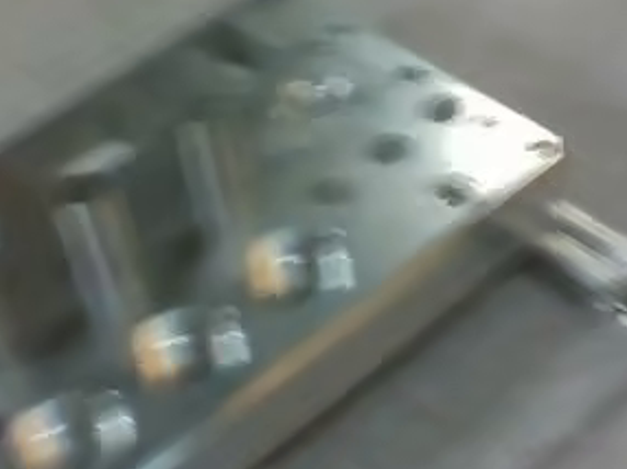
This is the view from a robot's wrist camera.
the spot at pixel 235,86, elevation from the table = 2 inches
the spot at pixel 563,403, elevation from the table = 0 inches
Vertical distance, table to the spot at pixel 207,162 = 3 inches
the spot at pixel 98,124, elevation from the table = 2 inches
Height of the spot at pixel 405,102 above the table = 2 inches
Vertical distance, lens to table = 16 inches
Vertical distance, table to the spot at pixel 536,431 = 0 inches
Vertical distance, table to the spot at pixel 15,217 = 2 inches
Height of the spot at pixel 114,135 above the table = 2 inches
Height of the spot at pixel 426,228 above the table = 2 inches
